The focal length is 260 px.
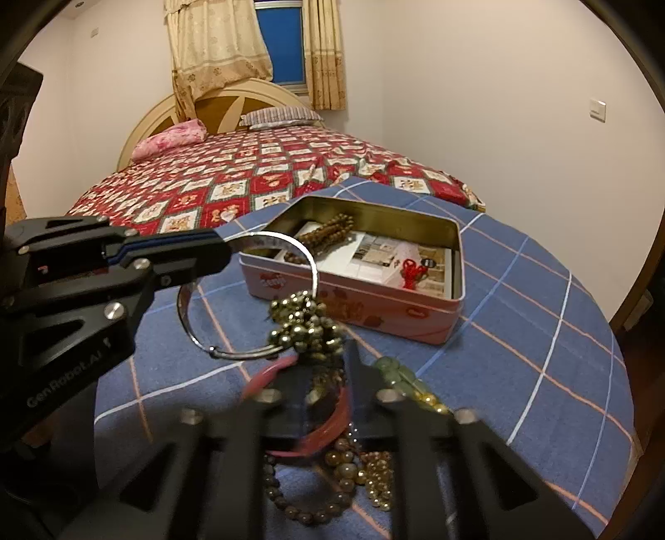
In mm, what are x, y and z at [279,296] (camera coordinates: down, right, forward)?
(12, -41, 227)

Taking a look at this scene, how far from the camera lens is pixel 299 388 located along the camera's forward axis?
8.3 centimetres

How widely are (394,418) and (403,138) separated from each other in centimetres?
232.4

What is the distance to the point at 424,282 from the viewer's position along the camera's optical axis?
246 mm

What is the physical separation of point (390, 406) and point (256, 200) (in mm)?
443

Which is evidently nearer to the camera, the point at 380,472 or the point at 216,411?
the point at 380,472

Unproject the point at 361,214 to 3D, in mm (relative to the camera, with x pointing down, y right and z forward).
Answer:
(-86, 47, 309)

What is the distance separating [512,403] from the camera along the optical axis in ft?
0.453

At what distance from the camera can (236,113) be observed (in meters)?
1.705

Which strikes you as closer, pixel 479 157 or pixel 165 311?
pixel 165 311

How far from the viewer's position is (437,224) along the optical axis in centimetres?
27.4

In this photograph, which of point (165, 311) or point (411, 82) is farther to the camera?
point (411, 82)

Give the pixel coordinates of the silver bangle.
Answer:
(249, 299)

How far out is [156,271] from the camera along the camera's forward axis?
0.281ft

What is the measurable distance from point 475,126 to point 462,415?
5.584 feet

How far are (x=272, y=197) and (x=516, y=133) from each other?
134.1 cm

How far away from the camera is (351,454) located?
114 mm

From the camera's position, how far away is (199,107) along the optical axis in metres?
1.556
